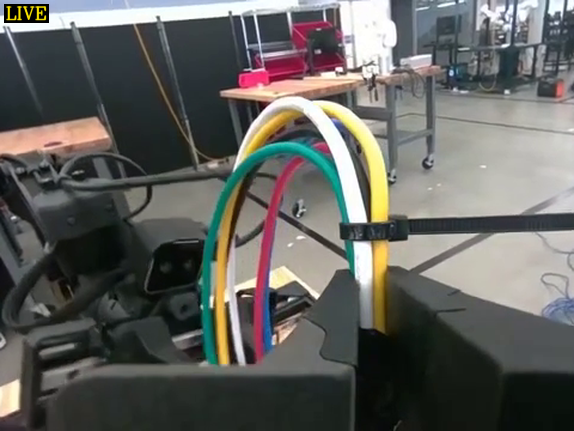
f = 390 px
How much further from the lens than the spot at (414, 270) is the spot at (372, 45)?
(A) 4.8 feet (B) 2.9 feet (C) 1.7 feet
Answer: B
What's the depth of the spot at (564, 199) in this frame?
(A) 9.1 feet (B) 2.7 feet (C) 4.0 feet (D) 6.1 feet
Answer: A
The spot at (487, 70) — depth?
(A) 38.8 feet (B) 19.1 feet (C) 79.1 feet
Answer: B
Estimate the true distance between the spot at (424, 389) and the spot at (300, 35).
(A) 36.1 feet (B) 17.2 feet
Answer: B
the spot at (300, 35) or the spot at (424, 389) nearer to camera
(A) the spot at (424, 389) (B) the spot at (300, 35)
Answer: A
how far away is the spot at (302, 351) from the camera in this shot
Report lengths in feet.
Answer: 0.2 feet
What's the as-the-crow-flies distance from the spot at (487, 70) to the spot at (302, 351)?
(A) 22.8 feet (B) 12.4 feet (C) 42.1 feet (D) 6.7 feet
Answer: A
